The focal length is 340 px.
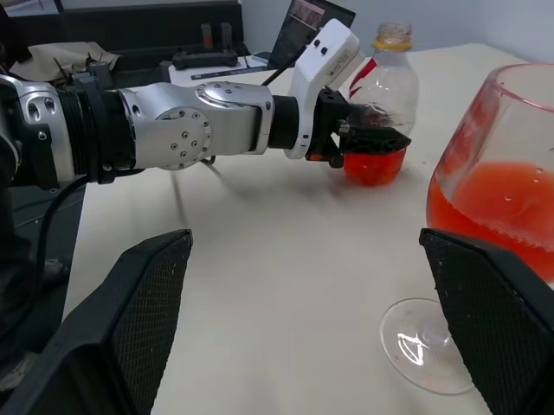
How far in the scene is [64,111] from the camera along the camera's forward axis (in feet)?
0.74

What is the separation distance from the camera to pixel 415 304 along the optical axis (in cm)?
24.9

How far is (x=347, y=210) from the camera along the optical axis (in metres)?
0.33

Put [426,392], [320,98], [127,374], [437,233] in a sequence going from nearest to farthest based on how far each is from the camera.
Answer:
[127,374] < [437,233] < [426,392] < [320,98]

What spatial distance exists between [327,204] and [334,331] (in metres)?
0.14

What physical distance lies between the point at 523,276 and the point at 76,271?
307 mm

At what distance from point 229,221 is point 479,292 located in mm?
262

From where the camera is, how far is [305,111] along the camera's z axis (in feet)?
0.96

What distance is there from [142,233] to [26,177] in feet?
0.35

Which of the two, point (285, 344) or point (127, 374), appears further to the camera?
point (285, 344)

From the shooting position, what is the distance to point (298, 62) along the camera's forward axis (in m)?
0.29

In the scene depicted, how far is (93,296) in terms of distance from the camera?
6.5cm

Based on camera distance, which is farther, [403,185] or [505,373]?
[403,185]

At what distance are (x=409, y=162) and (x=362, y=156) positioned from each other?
0.09m

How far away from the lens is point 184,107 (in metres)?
0.25

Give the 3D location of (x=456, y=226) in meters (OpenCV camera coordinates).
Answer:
(0.085, 0.009, 0.158)

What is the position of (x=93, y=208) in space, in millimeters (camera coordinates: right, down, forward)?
(-181, 1, 341)

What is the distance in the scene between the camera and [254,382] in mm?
212

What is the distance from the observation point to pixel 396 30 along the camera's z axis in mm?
302

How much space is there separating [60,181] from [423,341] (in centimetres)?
27.5

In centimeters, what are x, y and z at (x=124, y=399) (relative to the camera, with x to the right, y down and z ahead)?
(-2.7, 3.5, 6.2)

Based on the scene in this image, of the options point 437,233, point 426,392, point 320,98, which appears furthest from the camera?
point 320,98

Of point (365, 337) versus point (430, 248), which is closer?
point (430, 248)
